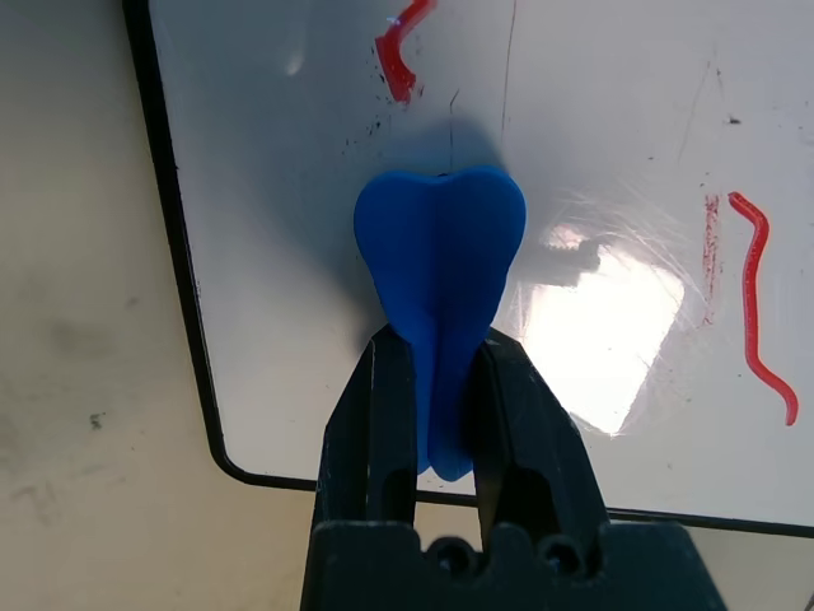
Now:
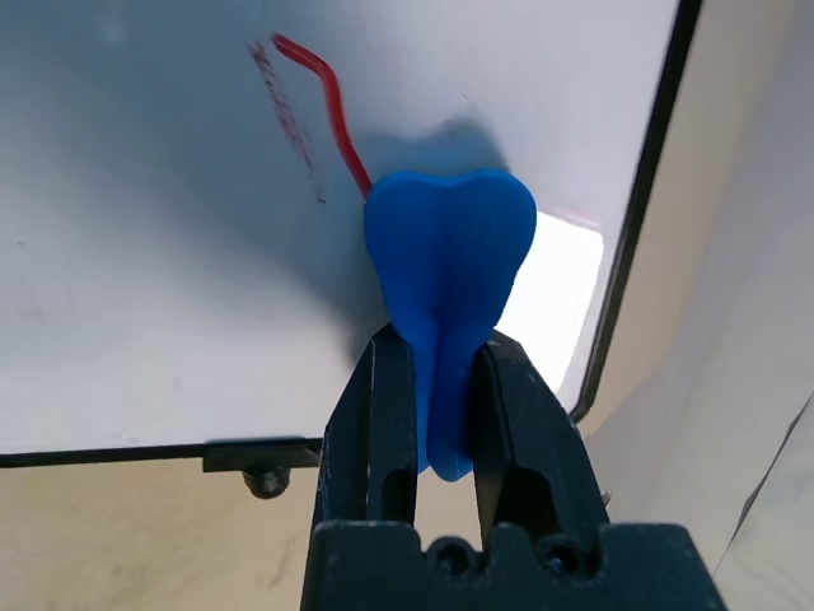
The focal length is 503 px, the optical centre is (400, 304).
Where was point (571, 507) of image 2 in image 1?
on the gripper
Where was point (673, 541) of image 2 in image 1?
on the gripper
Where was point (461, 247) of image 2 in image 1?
moved
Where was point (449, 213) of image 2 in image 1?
moved
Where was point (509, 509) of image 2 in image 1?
on the gripper
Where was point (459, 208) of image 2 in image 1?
moved
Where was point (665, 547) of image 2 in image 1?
on the gripper
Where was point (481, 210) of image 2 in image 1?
moved
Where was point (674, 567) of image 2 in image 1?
on the gripper
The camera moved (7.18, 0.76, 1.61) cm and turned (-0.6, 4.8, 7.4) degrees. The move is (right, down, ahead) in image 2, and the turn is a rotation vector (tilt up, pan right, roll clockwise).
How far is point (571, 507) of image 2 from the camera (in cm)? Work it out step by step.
Match in image 1: it moves with the camera, so can't triangulate
Depth by eye ≈ 7.4 cm
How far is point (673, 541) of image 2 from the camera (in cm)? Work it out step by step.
Match in image 1: it moves with the camera, so can't triangulate
Depth by eye ≈ 6.5 cm
